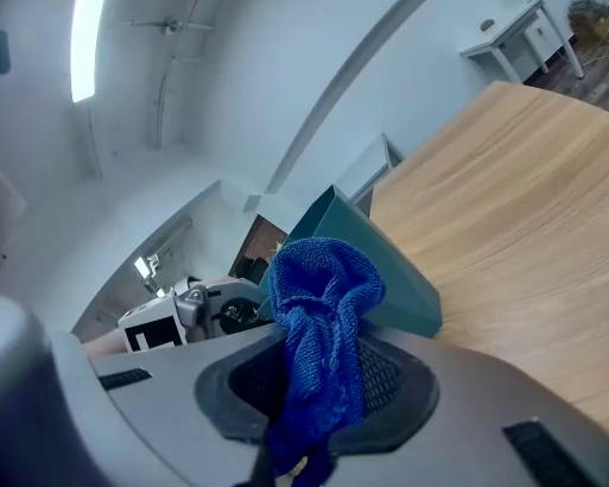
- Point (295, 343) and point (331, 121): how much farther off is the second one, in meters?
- 1.70 m
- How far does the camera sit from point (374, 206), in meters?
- 0.80 m
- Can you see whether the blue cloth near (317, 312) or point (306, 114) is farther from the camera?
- Point (306, 114)
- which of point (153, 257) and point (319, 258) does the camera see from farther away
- Point (153, 257)
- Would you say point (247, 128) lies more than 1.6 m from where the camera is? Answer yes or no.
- Yes
